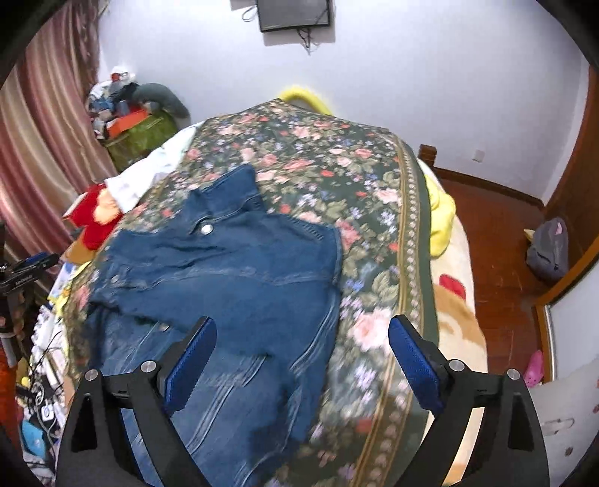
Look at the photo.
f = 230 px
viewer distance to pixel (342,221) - 37.8 cm
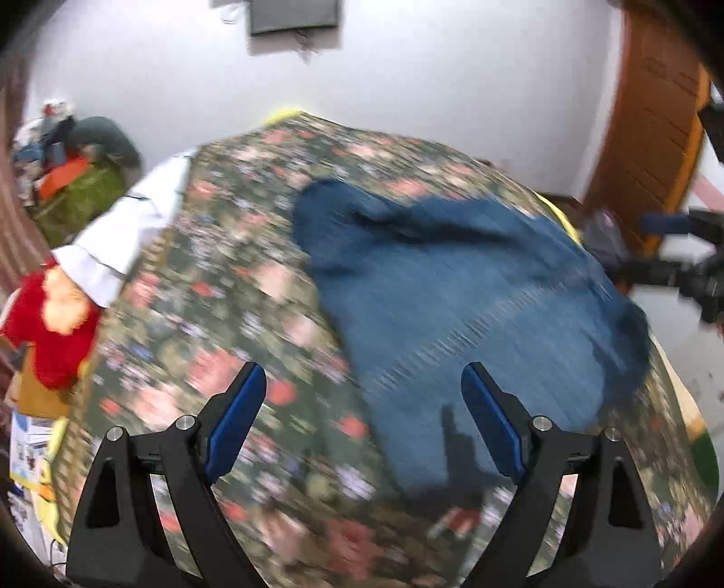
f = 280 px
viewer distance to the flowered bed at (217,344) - 28.0 cm
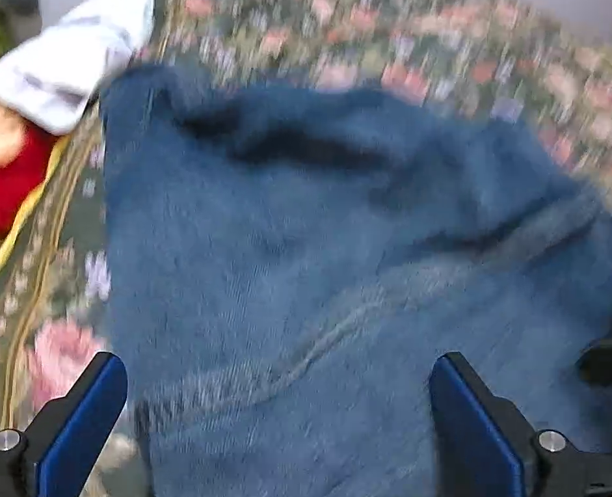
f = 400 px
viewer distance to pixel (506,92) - 34.6 cm
